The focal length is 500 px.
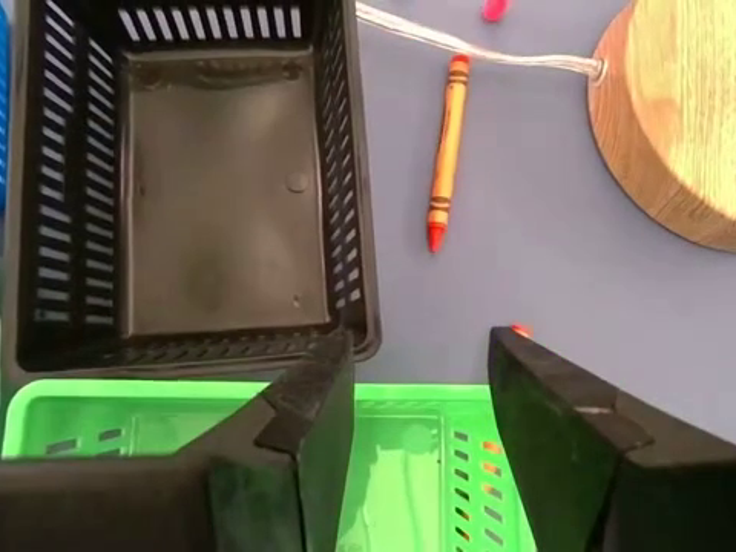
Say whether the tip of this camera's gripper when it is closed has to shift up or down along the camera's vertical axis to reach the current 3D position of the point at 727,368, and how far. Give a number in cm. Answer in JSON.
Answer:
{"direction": "down", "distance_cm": 2.3}

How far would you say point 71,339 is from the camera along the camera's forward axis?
0.173m

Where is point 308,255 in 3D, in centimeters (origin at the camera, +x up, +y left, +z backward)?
(0.9, 2.5, -21.2)

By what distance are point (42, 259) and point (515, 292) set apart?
0.182 m

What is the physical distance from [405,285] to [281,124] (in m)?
0.090

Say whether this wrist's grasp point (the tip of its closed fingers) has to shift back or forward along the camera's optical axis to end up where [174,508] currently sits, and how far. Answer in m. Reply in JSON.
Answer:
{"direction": "back", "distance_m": 0.074}

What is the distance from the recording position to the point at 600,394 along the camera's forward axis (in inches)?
2.89

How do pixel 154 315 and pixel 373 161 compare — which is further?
pixel 373 161

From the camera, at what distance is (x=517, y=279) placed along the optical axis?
22.0 centimetres

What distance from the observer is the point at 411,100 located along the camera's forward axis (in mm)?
230

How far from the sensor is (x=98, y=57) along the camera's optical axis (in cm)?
20.8

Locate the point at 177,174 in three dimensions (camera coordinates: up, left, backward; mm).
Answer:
(44, 82, -214)

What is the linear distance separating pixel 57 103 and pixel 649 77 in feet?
0.764

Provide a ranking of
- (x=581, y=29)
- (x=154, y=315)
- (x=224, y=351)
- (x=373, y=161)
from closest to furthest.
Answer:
(x=224, y=351) → (x=154, y=315) → (x=373, y=161) → (x=581, y=29)

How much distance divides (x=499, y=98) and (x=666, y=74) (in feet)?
0.227

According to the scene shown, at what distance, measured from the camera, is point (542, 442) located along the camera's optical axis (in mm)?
79

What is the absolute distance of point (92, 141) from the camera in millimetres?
197

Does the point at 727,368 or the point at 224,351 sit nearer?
the point at 224,351

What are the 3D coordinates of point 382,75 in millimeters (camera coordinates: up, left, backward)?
(93, -7, -231)

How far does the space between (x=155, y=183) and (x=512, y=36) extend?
18.0 cm

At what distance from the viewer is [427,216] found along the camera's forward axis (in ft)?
0.717

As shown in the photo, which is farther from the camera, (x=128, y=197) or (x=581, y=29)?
(x=581, y=29)

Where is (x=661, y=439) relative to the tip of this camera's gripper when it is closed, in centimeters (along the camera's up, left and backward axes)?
(-0.2, -2.5, 4.8)

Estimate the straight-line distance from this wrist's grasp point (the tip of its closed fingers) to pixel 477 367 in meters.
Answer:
0.111

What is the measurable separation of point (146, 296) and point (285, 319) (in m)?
0.058

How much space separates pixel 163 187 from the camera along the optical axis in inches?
8.35

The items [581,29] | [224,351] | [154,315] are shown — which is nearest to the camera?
[224,351]
